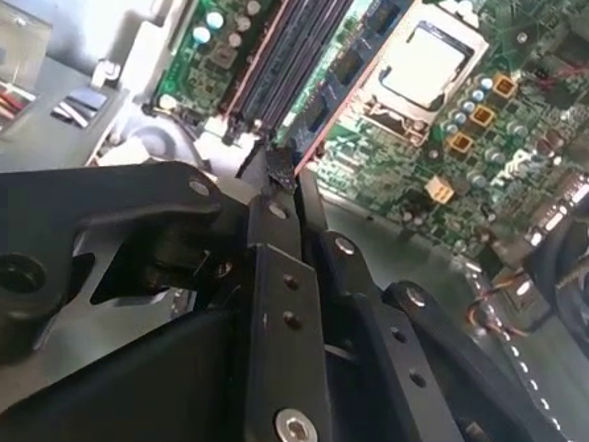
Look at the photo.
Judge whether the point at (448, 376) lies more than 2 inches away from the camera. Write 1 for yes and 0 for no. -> 1
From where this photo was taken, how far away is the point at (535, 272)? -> 11.1 inches.
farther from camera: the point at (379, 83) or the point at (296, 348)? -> The point at (379, 83).
